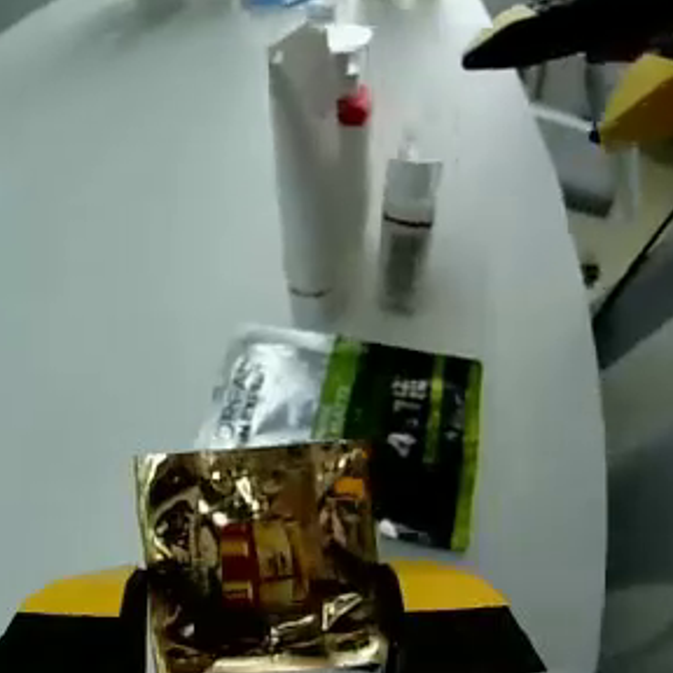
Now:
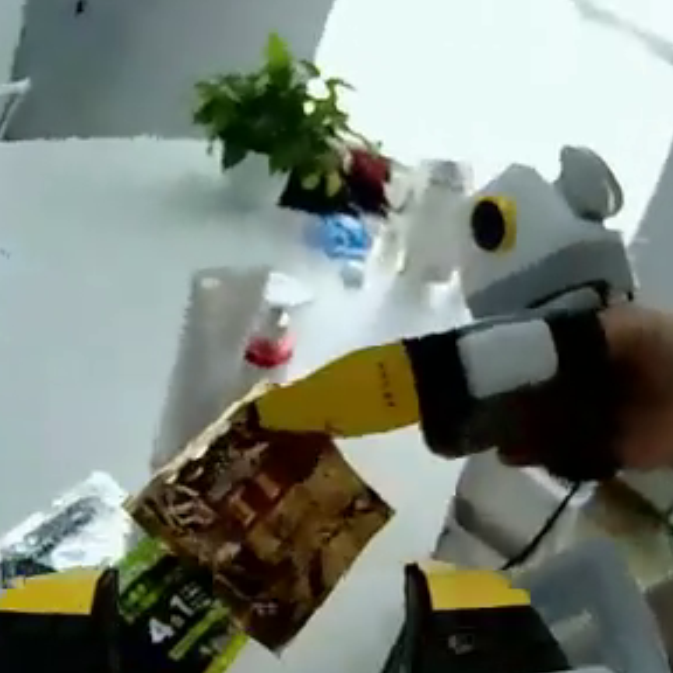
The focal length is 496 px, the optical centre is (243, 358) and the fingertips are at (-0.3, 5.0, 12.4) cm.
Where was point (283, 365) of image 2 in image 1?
[372, 117]
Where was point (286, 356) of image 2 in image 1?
[369, 106]
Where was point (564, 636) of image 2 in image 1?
out of view
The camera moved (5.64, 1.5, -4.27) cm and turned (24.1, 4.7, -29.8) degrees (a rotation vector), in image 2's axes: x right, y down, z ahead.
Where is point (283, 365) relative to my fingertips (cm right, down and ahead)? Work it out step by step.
Same point in image 1: (372, 117)
Lens distortion: too large to triangulate
Depth by eye ~ 32.4 cm
Right of the camera = (x - centre x) * depth / focal length = (283 - 243) * 32.4 / 496 = 2.6 cm
Down from the camera = (y - centre y) * depth / focal length = (365 - 358) * 32.4 / 496 = 0.5 cm
Offset = (right, down, depth) - fingertips = (2.6, 0.5, 32.4) - (-0.3, 5.0, 12.4) = (2.9, -4.5, 20.0) cm
If I closed now, would that point be between the fingertips? no
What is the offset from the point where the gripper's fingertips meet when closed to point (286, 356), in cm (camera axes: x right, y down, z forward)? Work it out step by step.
Same point in image 1: (369, 106)
Lens distortion: too large to triangulate
Depth by eye ~ 32.2 cm
Right of the camera = (x - centre x) * depth / focal length = (286 - 243) * 32.2 / 496 = 2.8 cm
Down from the camera = (y - centre y) * depth / focal length = (356 - 358) * 32.2 / 496 = -0.1 cm
Offset = (right, down, depth) - fingertips = (2.8, -0.1, 32.2) - (-0.3, 5.0, 12.4) = (3.1, -5.1, 19.8) cm
If I closed now, would that point be between the fingertips? no
